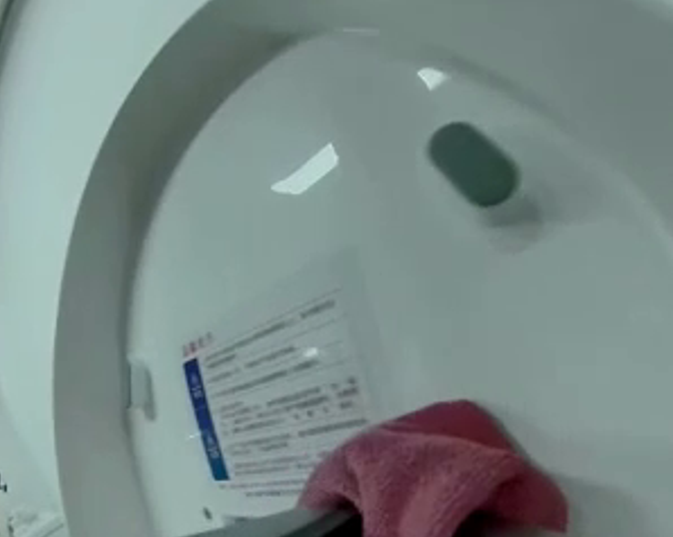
What's the camera's distance to the point at (353, 247)?
Answer:
14.9 cm.
Could you tell me how far apart the point at (265, 258) and the point at (518, 138) really are?
Answer:
12.8 cm.
Locate the cloth with one point. It may not be in the frame, in which case answer "can't see it".
Answer:
(427, 472)
